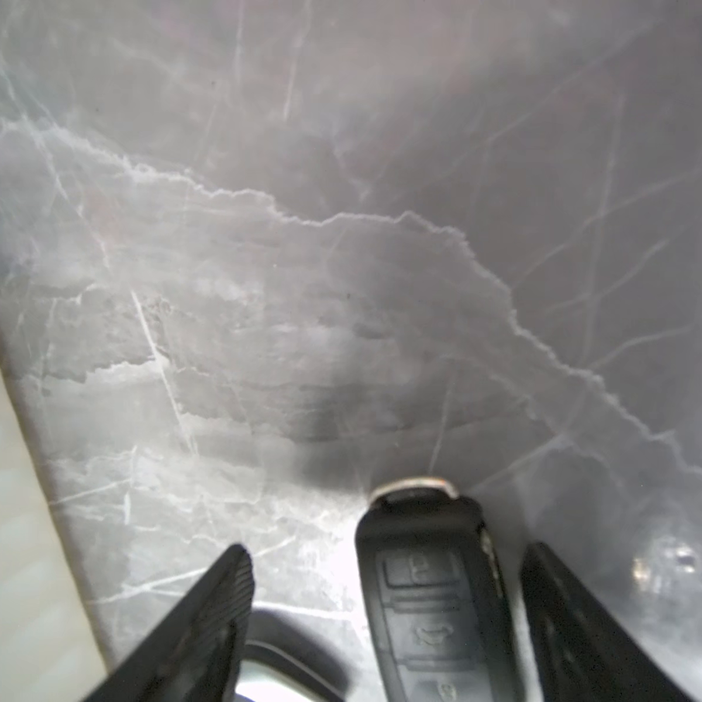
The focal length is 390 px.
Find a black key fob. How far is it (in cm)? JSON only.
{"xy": [437, 608], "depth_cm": 8.4}
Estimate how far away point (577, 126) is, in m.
0.081
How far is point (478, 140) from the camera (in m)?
0.087
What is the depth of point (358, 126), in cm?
9.5
